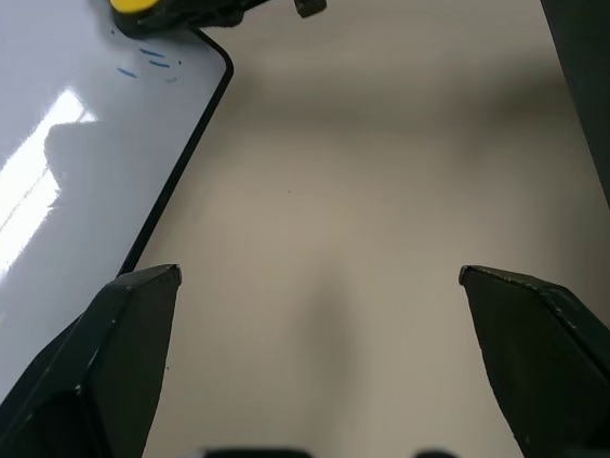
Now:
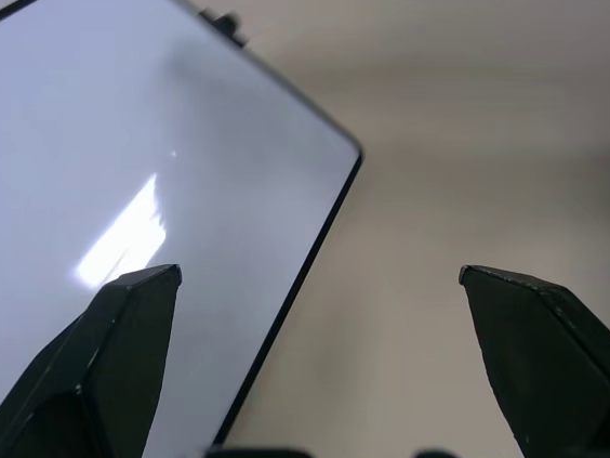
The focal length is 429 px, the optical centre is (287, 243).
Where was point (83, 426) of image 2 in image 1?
on the gripper
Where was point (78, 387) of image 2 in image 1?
on the gripper
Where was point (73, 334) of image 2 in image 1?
on the gripper
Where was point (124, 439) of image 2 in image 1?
on the gripper
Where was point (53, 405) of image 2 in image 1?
on the gripper
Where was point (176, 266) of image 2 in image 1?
on the gripper
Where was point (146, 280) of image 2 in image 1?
on the gripper
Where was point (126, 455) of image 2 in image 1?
on the gripper
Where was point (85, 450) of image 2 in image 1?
on the gripper
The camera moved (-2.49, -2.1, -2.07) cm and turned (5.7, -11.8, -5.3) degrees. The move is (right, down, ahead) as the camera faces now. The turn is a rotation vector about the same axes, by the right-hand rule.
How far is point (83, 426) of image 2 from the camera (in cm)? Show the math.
Match in image 1: it moves with the camera, so can't triangulate
Depth by eye ≈ 6.0 cm
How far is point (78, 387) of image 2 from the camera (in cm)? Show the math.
Match in image 1: it moves with the camera, so can't triangulate
Depth by eye ≈ 5.8 cm
